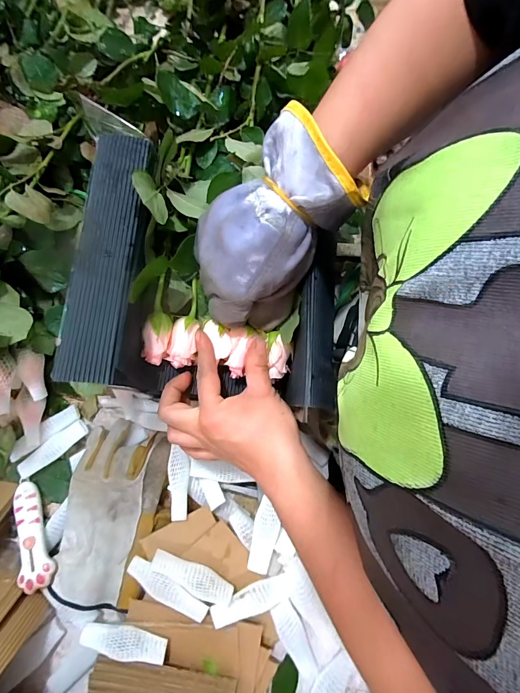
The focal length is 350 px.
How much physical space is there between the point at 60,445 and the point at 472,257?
0.448 metres

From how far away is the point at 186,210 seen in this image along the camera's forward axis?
31.4cm

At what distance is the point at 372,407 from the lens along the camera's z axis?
0.164 meters

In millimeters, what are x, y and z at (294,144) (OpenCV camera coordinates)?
(23, -135, 230)

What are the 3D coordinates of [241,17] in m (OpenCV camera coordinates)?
(-0.025, -0.441, 0.448)

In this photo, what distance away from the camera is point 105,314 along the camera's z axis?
0.856 feet

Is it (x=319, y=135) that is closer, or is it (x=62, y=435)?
(x=319, y=135)

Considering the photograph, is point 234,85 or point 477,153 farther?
point 234,85

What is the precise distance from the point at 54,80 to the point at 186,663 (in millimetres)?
702

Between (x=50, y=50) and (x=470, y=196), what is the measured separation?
586 mm

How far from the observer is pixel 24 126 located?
0.396 meters

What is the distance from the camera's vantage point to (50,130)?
39.9cm

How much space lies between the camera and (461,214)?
138mm

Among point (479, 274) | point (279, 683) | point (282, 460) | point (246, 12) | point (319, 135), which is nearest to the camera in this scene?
point (479, 274)

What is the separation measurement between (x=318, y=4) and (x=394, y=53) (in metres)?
0.466

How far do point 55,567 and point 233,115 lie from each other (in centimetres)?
53.3

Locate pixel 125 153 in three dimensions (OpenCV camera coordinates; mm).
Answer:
(-114, -163, 285)

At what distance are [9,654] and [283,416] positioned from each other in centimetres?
34.7

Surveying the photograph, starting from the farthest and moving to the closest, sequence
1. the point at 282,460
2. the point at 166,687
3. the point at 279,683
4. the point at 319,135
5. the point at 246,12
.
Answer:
the point at 246,12 → the point at 279,683 → the point at 166,687 → the point at 282,460 → the point at 319,135

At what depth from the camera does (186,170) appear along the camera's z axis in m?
0.364

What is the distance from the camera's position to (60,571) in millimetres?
382

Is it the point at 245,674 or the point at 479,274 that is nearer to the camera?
the point at 479,274

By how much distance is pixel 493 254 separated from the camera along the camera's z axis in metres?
0.127
